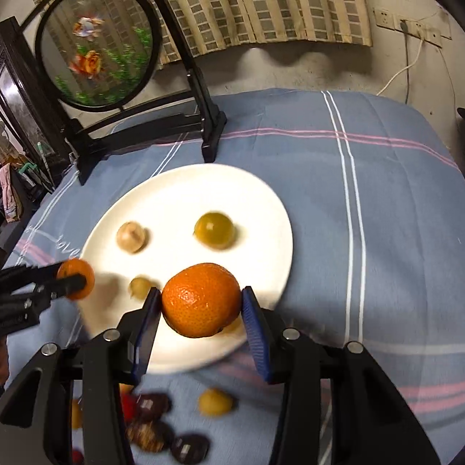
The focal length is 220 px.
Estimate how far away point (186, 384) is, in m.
0.171
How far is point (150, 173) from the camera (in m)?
0.391
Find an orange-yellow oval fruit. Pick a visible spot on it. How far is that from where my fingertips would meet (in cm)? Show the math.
Where the fingertips would meet: at (204, 297), depth ≈ 12.9 cm
Orange-yellow oval fruit: at (202, 297), depth ≈ 10.3 cm
Ahead = object depth - fingertip depth = 10.3 - 12.9 = -2.6 cm
Right of the fingertips ≈ -0.1 cm
Down from the fingertips ≈ -0.7 cm
Total distance = √(ahead² + right² + down²) = √((-2.6)² + (-0.1)² + (-0.7)²) = 2.7 cm
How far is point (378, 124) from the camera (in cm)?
24.9
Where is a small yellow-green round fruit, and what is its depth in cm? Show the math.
Location: (214, 229)
Edges: (197, 221), (234, 239)
Apparent size = √((234 - 197)² + (239 - 221)²) = 41 px
Real size ≈ 4.2 cm
Depth = focal length · real size / apparent size = 220 · 4.2 / 41 = 22.5 cm
